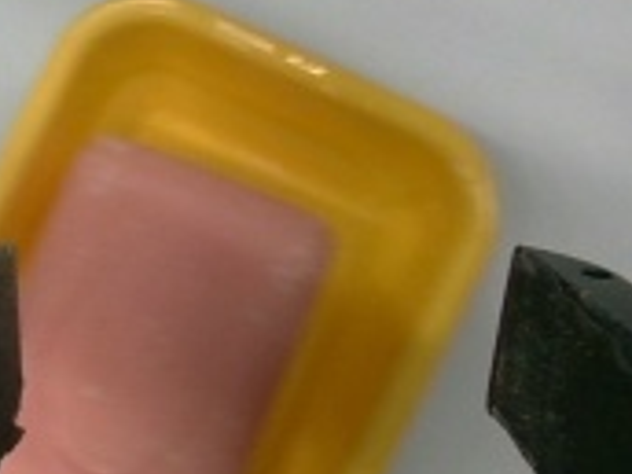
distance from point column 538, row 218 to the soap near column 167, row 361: 9.9 centimetres.
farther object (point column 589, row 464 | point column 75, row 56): Point column 75, row 56.
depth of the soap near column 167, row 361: 14.2 centimetres.
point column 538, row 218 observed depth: 19.8 centimetres.
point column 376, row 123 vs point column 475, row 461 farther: Point column 475, row 461.
